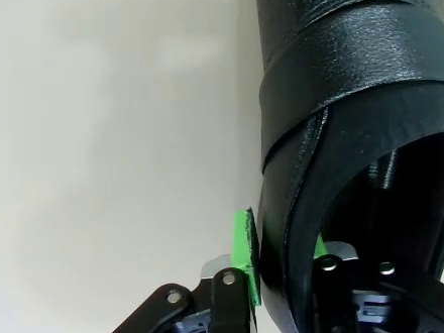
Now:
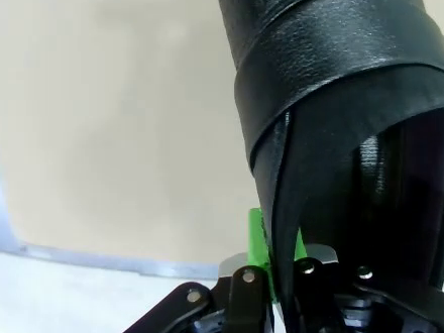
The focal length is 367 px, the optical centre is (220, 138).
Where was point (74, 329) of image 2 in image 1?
out of view
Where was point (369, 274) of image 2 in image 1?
on the gripper
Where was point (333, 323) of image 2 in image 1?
on the gripper
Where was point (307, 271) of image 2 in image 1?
on the gripper
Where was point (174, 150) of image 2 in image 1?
hidden
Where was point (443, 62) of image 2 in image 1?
on the gripper
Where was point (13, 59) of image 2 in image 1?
out of view
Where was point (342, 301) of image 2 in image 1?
on the gripper
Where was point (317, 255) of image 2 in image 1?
on the gripper
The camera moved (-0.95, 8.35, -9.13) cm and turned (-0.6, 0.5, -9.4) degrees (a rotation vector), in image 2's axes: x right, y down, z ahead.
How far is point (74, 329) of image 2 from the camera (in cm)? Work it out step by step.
Same point in image 1: out of view, so can't triangulate
Estimated depth ≈ 160.9 cm
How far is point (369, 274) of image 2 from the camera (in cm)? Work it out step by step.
Same point in image 1: it moves with the camera, so can't triangulate
Estimated depth ≈ 10.0 cm
